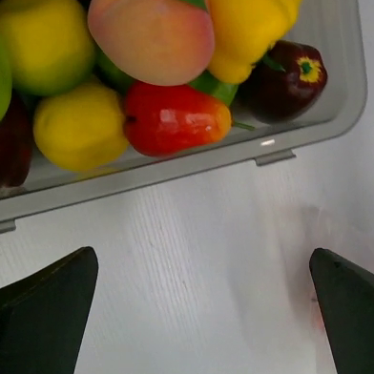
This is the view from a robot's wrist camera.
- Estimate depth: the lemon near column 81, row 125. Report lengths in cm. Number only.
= 26.8
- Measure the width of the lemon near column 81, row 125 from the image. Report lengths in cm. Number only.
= 6.7
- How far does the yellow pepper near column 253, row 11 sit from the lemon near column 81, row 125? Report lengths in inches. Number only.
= 5.6
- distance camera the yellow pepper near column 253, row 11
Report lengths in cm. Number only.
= 24.8
